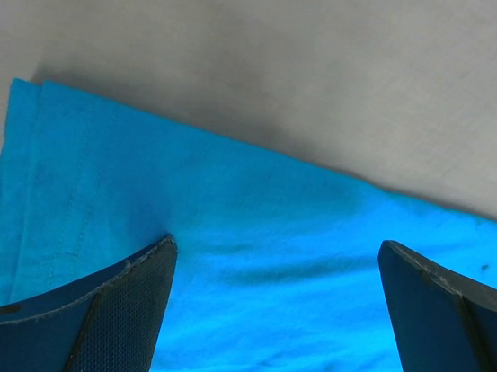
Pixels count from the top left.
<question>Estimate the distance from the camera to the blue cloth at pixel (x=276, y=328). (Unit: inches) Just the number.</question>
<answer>7.3</answer>
